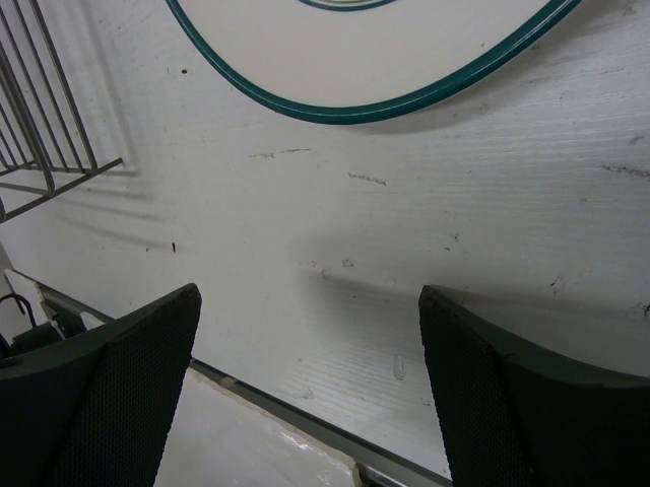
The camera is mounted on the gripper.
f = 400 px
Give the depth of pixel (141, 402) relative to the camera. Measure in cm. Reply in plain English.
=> Around 10.3 cm.
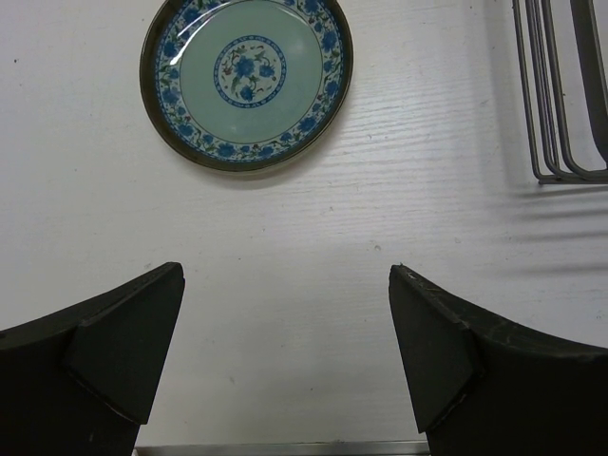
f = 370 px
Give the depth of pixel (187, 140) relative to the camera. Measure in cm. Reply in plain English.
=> Around 26.5 cm.
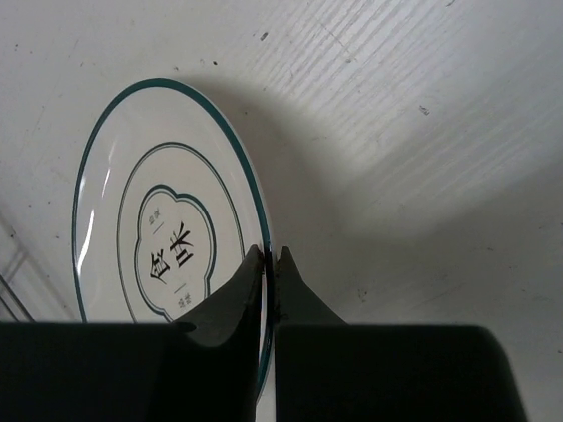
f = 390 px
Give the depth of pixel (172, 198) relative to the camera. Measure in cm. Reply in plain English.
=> Around 20.8 cm.
